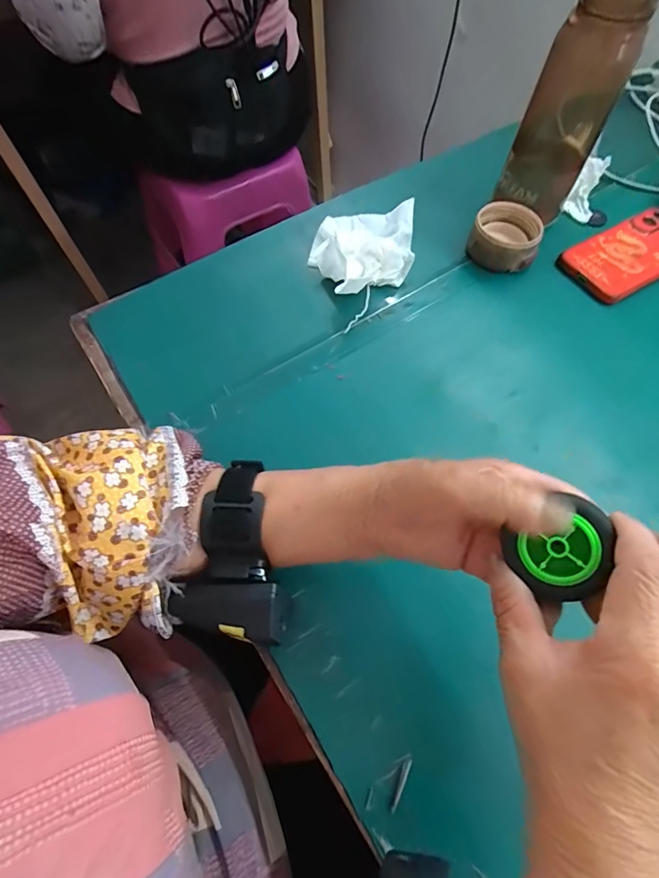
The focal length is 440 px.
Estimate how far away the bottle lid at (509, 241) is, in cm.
45.6
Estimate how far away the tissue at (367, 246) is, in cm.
44.5
